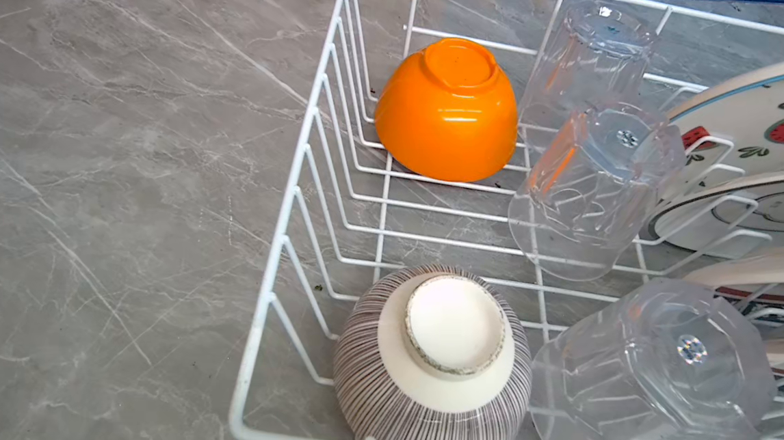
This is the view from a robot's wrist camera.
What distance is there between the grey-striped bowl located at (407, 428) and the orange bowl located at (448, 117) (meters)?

Just about 0.207 meters.

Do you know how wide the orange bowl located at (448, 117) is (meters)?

I'd put it at 0.103 meters.

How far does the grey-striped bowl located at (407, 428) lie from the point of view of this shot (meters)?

0.215 meters.

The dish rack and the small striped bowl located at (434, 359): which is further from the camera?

The dish rack.

